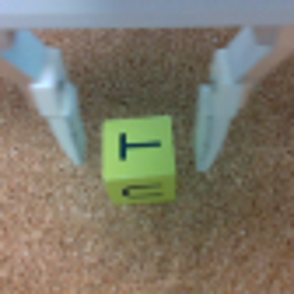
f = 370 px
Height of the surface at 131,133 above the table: 3.5 centimetres
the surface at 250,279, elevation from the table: 0.0 centimetres
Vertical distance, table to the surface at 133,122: 3.5 centimetres
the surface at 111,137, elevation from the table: 3.5 centimetres
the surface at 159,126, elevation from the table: 3.5 centimetres
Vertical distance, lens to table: 18.8 centimetres
